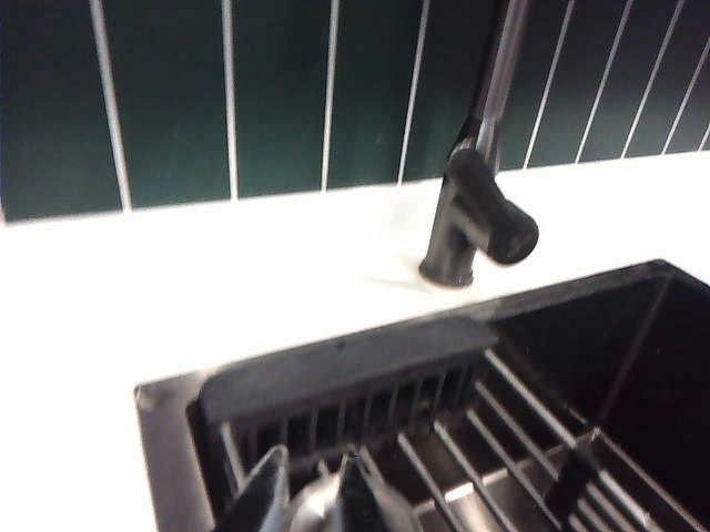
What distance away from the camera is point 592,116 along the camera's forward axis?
0.545 m

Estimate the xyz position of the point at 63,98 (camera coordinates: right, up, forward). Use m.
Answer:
(-0.191, 0.108, 0.321)

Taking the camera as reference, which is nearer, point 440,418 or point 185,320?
point 185,320

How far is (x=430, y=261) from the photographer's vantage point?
43.6 centimetres

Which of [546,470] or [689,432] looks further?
[689,432]

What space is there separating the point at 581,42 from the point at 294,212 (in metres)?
0.323

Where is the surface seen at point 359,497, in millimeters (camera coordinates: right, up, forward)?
(-1, -37, 82)

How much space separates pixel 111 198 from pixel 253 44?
14.9 cm

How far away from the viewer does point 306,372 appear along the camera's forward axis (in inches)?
12.64

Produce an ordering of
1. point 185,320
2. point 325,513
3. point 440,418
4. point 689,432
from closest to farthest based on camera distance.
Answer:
point 325,513 → point 185,320 → point 440,418 → point 689,432

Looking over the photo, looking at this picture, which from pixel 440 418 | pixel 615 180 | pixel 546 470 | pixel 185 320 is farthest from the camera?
pixel 615 180

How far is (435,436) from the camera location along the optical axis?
0.390 meters

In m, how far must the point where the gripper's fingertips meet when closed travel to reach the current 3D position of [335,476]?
0.254

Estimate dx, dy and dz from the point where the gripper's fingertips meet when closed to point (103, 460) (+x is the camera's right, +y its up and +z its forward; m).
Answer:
(-0.125, -0.062, 0.166)

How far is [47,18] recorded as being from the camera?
0.978 feet

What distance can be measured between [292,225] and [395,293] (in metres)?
0.104

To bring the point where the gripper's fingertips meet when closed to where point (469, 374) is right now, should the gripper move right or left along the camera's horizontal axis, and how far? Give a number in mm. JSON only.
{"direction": "right", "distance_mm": 88}

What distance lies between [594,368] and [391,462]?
25.9 cm

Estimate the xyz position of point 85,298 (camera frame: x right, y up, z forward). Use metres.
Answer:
(-0.202, -0.023, 0.367)

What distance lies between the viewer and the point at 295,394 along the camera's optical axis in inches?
12.07

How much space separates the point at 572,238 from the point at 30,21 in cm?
50.2

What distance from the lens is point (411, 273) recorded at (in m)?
0.446

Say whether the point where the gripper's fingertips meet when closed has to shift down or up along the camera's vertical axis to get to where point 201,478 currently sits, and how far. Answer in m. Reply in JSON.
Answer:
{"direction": "down", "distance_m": 0.068}

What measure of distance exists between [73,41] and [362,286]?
10.23 inches

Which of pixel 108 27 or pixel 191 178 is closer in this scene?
pixel 108 27

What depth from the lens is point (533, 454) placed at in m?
0.335

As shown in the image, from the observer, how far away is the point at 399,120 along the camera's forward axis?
435 mm
